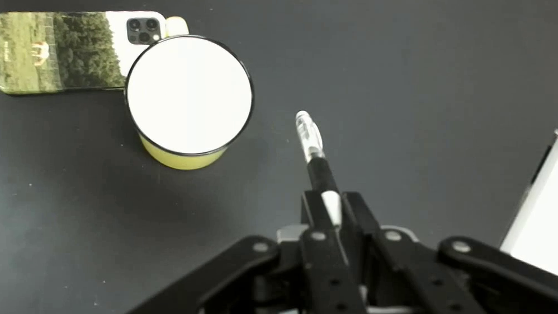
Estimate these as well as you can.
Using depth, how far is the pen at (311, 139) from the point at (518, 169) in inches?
My estimate is 14.5 in.
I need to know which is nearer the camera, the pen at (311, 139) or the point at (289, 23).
The pen at (311, 139) is in front.
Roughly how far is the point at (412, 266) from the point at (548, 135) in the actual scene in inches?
About 19.0 in apart.
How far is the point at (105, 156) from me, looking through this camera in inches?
Close to 14.2 in.
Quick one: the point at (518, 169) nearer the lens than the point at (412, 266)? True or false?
false
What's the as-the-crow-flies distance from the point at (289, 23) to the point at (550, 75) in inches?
I get 13.0 in.
